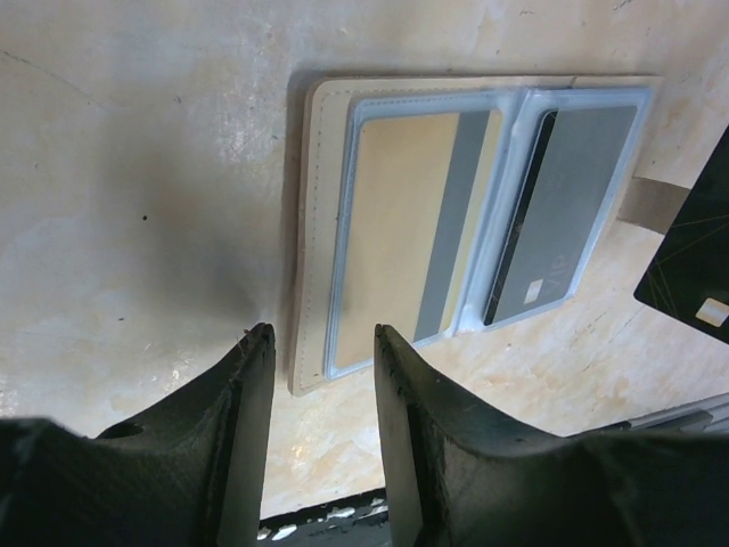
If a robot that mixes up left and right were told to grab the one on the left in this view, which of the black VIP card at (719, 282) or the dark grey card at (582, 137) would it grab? the black VIP card
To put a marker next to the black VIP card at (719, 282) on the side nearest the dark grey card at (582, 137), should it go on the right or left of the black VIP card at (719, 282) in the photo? left
